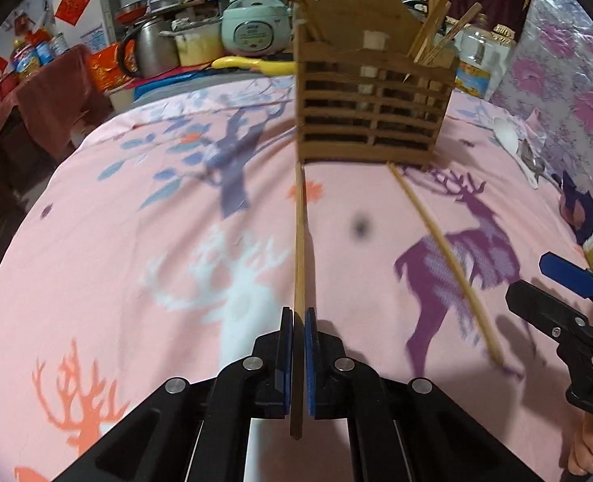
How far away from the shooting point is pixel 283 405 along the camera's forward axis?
2.50 inches

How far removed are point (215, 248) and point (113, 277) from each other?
0.084 meters

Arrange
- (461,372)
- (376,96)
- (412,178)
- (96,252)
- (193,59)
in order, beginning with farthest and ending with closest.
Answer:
(193,59) > (412,178) > (376,96) > (96,252) > (461,372)

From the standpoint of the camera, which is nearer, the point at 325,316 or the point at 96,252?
the point at 325,316

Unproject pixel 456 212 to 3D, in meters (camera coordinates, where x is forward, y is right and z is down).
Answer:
(0.196, 0.146, -0.028)

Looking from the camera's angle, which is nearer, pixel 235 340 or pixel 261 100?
pixel 235 340

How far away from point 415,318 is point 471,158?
0.844ft

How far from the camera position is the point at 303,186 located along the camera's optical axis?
0.686 ft

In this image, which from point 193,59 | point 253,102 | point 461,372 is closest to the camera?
point 461,372

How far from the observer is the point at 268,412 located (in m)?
0.064

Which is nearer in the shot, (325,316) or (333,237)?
(325,316)

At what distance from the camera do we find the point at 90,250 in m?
0.160

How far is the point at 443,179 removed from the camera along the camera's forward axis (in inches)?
9.00

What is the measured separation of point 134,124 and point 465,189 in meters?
0.478

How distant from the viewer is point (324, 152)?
8.79 inches

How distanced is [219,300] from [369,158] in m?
0.188

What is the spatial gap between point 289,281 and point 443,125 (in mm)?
359

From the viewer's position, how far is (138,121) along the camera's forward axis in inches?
12.70

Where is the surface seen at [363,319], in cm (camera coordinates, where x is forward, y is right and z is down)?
(13.5, 3.9, 4.5)

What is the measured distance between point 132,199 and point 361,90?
0.225 meters

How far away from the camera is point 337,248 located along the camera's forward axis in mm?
167

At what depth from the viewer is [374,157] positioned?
229mm

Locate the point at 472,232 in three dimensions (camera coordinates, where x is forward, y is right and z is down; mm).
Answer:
(180, 154, -9)
